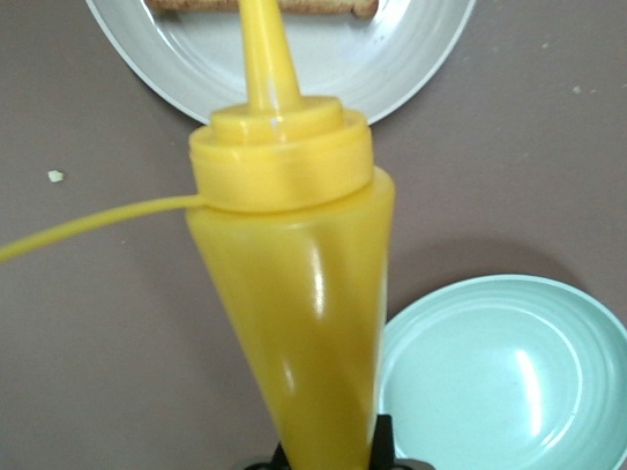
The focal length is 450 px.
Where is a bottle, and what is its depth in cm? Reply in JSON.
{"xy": [291, 225], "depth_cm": 8.7}
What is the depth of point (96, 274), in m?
0.28
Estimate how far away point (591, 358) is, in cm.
29.9
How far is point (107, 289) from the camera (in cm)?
28.4
